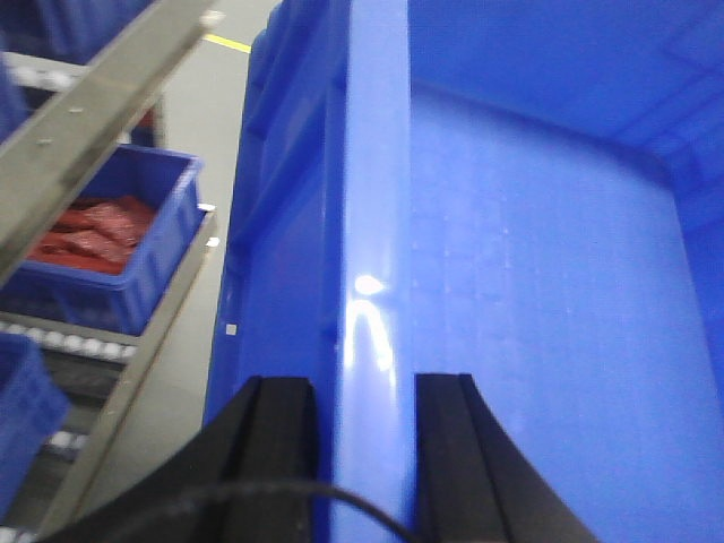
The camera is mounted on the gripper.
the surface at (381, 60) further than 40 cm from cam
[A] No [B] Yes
[A] No
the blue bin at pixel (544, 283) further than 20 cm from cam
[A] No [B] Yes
[B] Yes
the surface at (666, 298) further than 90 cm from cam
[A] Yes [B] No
[B] No
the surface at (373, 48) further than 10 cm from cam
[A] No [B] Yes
[B] Yes
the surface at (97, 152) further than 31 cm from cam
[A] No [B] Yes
[B] Yes
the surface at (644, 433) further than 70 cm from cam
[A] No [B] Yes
[A] No
